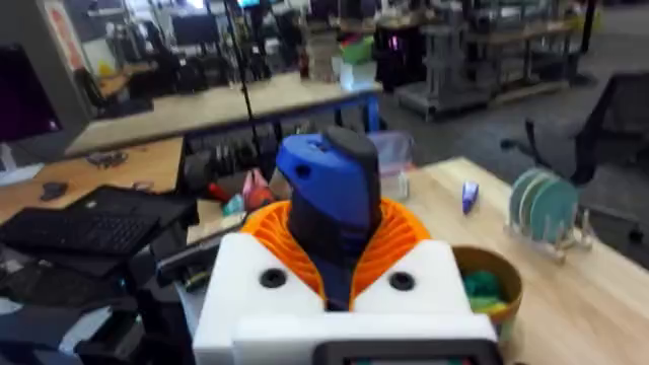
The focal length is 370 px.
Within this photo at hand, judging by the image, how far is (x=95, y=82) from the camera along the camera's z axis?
10.277ft

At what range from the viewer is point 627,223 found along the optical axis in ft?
6.530

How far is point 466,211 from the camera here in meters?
0.816

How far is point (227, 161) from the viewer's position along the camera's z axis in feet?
7.852

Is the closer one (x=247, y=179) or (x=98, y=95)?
(x=247, y=179)

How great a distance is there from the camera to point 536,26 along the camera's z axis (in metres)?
3.887

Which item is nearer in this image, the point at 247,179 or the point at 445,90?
the point at 247,179

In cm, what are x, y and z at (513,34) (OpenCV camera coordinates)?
(184.9, -142.5, 371.3)

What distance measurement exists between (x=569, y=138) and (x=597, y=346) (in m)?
1.304

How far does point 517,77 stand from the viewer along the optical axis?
4.374 metres

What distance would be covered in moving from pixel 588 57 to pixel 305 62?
15.344 ft

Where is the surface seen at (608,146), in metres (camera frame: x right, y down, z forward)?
(1.158, -0.126, 1.532)

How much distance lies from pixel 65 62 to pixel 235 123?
2.069 meters

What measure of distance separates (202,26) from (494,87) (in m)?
2.995

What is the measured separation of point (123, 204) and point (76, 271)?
221mm

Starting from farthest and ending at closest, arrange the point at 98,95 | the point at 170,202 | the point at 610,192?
the point at 98,95 → the point at 610,192 → the point at 170,202

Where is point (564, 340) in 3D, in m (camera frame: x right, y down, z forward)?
(0.331, 0.230, 0.520)

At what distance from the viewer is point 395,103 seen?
4321mm

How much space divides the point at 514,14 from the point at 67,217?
13.926 feet

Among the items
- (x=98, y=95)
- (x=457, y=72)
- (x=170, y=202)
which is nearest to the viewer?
(x=170, y=202)

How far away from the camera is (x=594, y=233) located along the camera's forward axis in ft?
6.438

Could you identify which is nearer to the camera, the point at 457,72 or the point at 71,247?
the point at 71,247

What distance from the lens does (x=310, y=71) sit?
98.94 inches
